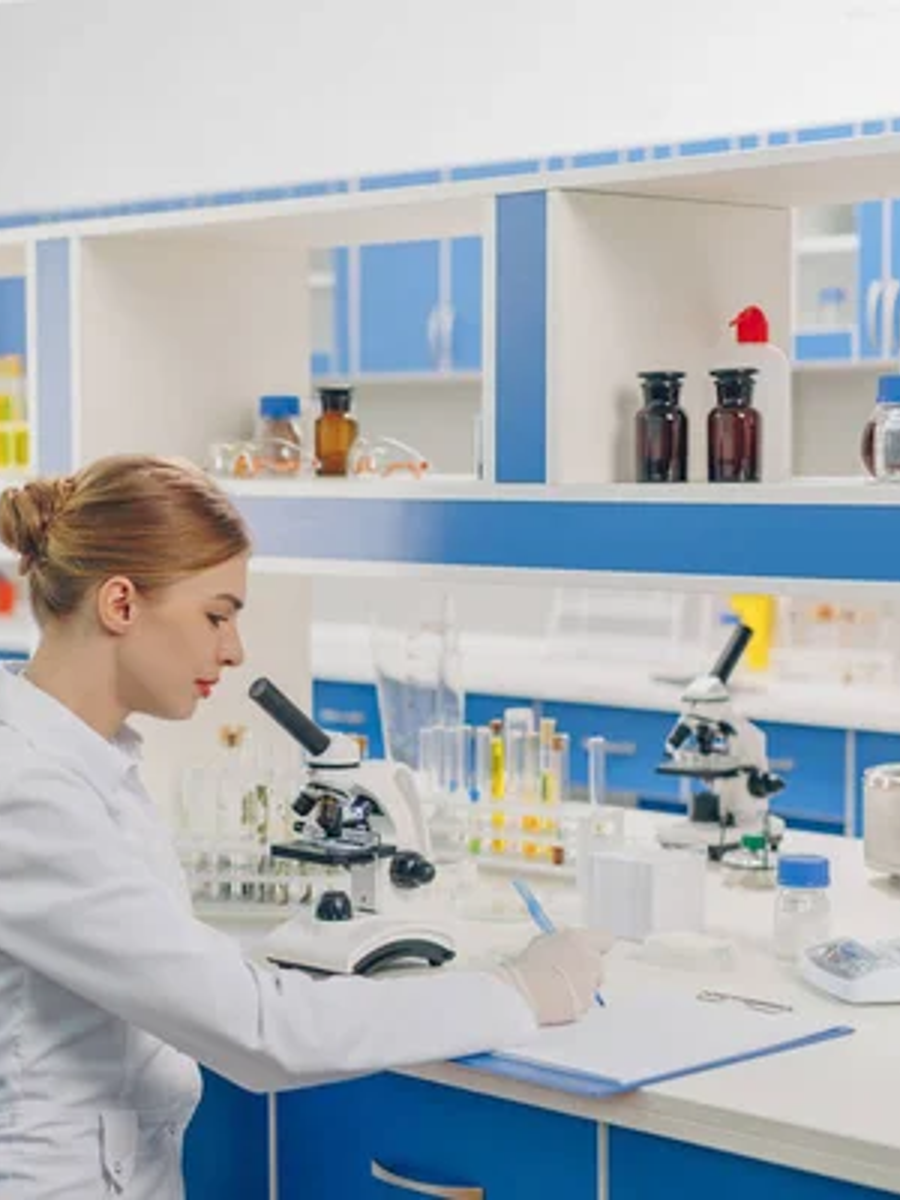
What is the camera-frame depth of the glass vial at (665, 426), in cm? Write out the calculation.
Edge pixels: (661, 371), (661, 483)
Real size parallel to the image plane: about 12.9 cm
Size in pixels = 483 - 371 = 112 px
Focal length: about 2250 px
Distance = focal length * real size / size in pixels = 2250 * 12.9 / 112 = 259.2 cm
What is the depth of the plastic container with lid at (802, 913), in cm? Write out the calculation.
Edge pixels: (797, 852), (797, 959)
Real size parallel to the image plane: about 11.1 cm
Size in pixels = 959 - 852 = 107 px
Distance = focal length * real size / size in pixels = 2250 * 11.1 / 107 = 233.4 cm
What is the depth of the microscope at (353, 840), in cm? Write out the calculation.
Edge pixels: (266, 677), (284, 967)
Real size parallel to the image plane: about 32.4 cm
Size in pixels = sqrt((284 - 266)^2 + (967 - 677)^2) = 291 px
Distance = focal length * real size / size in pixels = 2250 * 32.4 / 291 = 250.5 cm
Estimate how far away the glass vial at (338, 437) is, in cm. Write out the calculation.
Edge pixels: (335, 386), (335, 476)
Real size parallel to the image plane: about 12.0 cm
Size in pixels = 476 - 386 = 90 px
Distance = focal length * real size / size in pixels = 2250 * 12.0 / 90 = 300.0 cm
